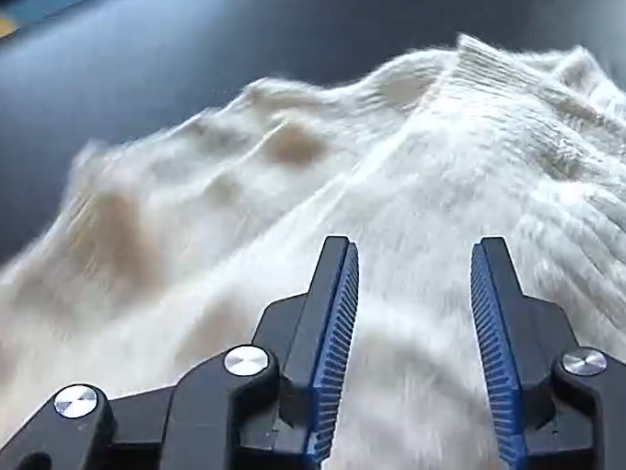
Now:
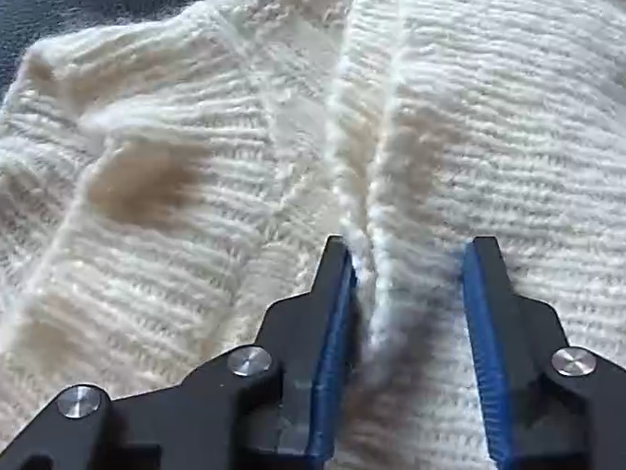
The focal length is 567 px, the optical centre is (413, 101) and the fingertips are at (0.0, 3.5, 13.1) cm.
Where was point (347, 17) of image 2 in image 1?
[413, 110]
